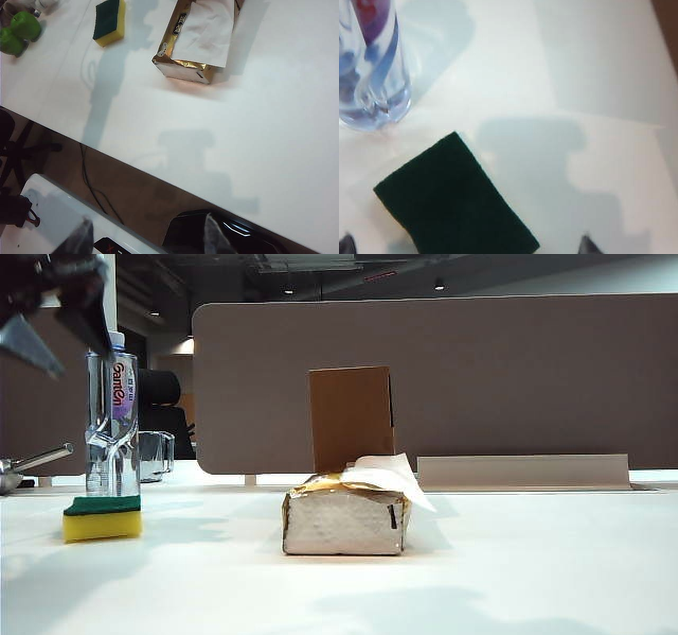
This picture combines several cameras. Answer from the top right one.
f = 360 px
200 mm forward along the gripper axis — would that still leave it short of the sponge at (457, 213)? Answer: nope
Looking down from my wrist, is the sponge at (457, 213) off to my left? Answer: yep
